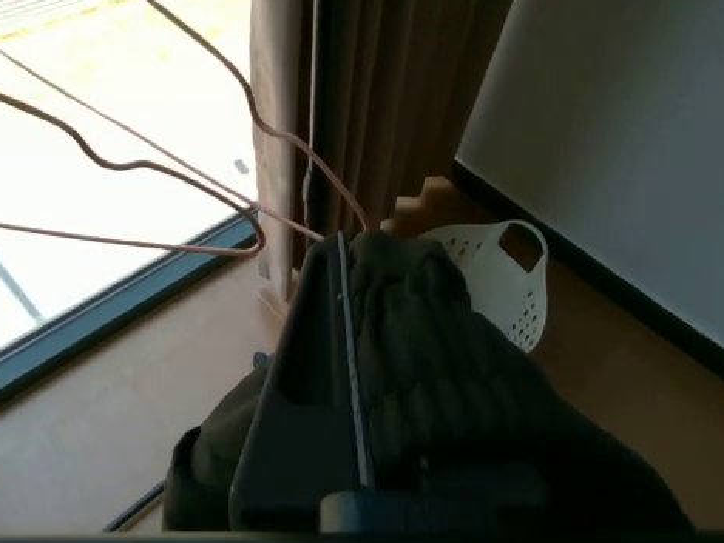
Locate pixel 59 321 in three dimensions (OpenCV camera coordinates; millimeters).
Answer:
(-833, 138, 1316)

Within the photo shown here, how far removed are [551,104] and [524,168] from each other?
232 mm

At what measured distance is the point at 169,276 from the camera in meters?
1.451

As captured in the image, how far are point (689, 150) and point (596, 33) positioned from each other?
0.390 metres

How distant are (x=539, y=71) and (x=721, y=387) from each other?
1.043m

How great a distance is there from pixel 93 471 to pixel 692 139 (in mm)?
1700

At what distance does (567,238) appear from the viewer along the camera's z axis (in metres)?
1.737

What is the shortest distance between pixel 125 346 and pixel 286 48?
916mm

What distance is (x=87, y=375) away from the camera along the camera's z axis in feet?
4.152

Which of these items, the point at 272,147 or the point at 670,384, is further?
the point at 670,384

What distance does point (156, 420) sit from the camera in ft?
4.004

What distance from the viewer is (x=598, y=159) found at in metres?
1.547

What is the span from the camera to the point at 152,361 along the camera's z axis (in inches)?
51.70

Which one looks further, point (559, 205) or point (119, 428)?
point (559, 205)

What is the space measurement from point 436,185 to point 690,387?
99.0 centimetres

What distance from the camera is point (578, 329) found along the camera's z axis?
1.580 metres

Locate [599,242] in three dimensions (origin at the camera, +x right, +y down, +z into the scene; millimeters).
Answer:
(755, -92, 1681)

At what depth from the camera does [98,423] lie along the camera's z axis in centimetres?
119.6

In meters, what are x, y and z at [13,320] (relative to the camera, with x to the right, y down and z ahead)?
(-0.941, 0.131, 1.277)

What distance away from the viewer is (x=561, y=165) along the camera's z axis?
1.627 meters
